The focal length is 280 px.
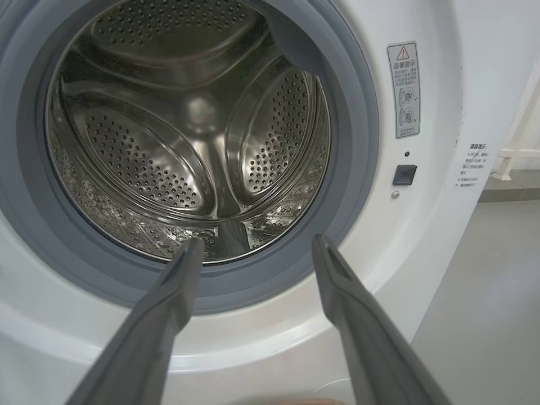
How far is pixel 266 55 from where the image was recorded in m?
0.546

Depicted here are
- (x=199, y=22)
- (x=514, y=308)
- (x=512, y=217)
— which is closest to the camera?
(x=199, y=22)

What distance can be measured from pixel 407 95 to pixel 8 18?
315 millimetres

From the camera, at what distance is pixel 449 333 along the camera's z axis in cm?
69.8

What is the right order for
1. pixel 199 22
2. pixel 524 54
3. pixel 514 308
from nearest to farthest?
pixel 524 54 < pixel 199 22 < pixel 514 308

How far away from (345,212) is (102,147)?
0.544 metres

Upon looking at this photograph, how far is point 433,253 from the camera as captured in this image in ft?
1.106

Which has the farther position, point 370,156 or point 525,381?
point 525,381

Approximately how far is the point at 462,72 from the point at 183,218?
60.5 cm

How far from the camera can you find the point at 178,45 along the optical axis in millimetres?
502

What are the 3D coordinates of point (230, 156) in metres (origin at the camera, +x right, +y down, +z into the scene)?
(-0.089, -0.105, 0.638)

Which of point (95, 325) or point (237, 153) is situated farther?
point (237, 153)

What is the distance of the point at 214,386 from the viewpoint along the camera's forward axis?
364 millimetres

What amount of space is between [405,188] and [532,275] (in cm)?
104.4

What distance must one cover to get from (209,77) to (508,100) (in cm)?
47.6

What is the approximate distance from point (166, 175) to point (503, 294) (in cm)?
107.0

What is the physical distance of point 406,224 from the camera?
32.5 cm

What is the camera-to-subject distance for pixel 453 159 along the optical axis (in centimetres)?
28.1

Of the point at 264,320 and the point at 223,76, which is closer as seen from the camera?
the point at 264,320

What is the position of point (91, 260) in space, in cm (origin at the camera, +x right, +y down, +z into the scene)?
(-18.3, 6.0, 27.4)

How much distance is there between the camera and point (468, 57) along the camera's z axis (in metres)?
0.236

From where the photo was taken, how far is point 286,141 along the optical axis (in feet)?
2.067

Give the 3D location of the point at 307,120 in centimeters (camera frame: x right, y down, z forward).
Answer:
(8.4, -18.1, 61.3)
